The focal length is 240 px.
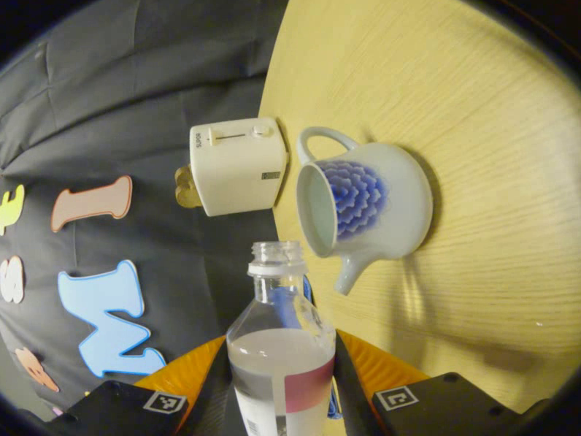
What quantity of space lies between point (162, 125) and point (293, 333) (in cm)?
73.4

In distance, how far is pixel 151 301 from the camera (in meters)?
0.444

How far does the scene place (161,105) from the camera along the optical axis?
1.844ft

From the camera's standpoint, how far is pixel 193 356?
0.091m

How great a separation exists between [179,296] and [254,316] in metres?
0.459

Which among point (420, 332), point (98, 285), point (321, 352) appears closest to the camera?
point (321, 352)

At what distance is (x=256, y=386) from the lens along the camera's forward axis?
8.3cm

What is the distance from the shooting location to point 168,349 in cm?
41.6

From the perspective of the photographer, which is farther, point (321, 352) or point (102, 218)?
point (102, 218)

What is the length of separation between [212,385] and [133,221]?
57.5 cm

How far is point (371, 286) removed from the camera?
203mm

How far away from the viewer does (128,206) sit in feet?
1.689

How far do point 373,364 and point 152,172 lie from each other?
2.217 ft

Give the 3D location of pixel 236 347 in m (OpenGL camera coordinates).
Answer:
(-0.026, -0.071, -0.094)

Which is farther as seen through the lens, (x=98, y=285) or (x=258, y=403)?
(x=98, y=285)

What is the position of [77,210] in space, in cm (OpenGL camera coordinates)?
(-62.7, 4.2, -47.3)

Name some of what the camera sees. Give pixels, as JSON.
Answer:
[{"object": "water bottle", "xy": [283, 356]}, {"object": "counter", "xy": [500, 188]}, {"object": "teapot", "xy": [366, 202]}]

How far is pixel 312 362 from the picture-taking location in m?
0.087
